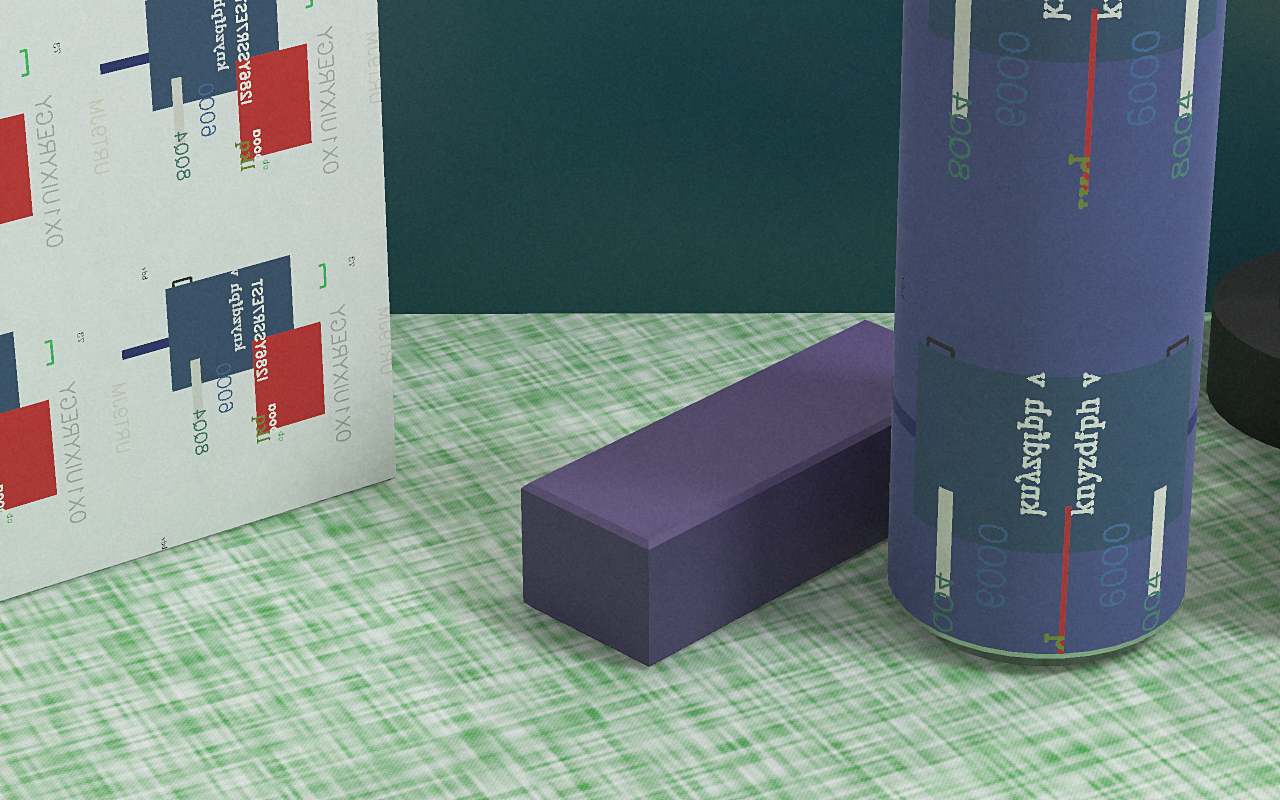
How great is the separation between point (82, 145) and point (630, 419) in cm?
13.9

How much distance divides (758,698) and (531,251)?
0.512ft

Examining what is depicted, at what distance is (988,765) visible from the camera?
64.1 cm

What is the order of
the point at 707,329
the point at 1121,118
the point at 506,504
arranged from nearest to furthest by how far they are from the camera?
the point at 1121,118
the point at 506,504
the point at 707,329

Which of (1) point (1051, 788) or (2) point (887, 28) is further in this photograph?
(2) point (887, 28)

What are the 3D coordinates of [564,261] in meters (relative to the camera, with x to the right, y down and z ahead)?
(-0.015, -0.028, 0.787)

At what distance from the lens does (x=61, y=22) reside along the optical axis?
2.133 ft

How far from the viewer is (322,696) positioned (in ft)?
2.17

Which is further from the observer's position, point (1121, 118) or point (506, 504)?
point (506, 504)

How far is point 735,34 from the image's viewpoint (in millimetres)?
764

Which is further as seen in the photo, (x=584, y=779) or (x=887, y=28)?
(x=887, y=28)

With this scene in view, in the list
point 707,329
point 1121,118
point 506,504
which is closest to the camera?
point 1121,118

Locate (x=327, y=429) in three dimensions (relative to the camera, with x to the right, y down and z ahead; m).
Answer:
(-0.058, 0.006, 0.716)

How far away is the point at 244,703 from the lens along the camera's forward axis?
660 mm

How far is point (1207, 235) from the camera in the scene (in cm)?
64.6

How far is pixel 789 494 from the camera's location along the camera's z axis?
2.235 ft

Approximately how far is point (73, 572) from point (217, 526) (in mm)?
29

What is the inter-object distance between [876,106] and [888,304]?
44 millimetres

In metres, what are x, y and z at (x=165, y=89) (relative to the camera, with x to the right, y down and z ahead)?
(-0.082, -0.054, 0.667)

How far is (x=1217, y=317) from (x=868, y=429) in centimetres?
9.2

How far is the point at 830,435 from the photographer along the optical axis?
0.69 metres

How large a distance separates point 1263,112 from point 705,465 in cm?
16.1

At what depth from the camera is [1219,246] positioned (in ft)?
2.58
